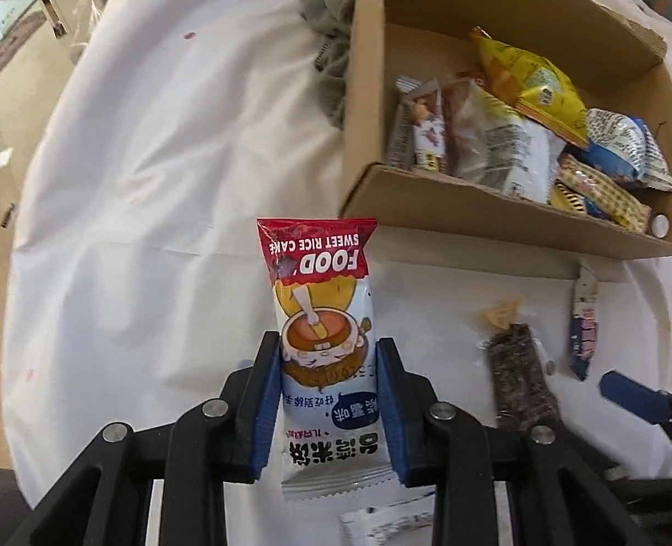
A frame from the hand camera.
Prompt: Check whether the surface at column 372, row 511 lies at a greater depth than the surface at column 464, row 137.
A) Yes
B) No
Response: B

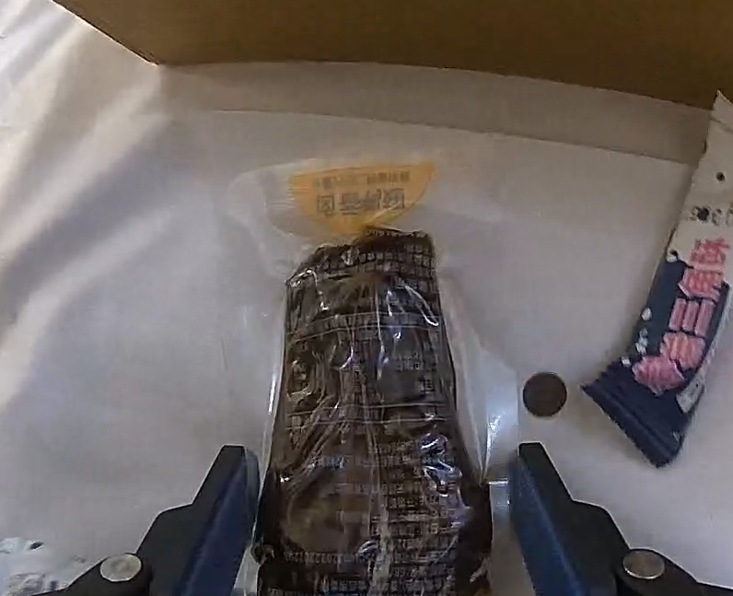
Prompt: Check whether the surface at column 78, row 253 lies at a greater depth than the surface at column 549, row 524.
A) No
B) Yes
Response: B

